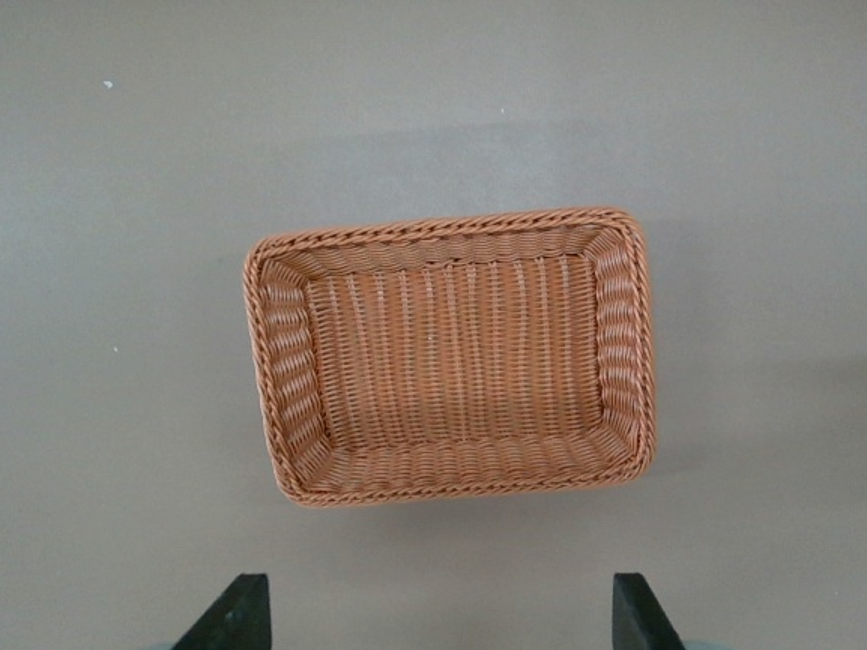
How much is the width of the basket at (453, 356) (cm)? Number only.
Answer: 23.8
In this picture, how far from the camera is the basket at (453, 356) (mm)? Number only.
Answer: 557
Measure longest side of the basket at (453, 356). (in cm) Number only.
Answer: 33.9
